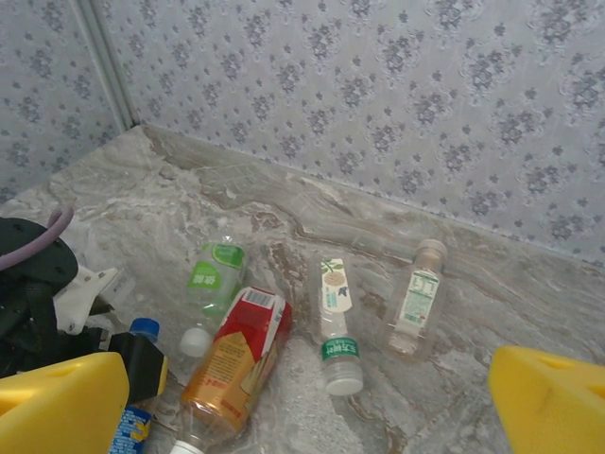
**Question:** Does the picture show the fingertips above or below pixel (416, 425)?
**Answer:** Above

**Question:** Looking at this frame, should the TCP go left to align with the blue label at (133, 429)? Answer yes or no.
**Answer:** Yes

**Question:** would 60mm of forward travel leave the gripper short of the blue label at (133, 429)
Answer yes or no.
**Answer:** Yes

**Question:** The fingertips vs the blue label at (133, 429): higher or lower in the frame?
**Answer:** Higher

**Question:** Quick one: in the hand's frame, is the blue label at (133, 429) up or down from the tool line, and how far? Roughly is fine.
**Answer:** 227mm down

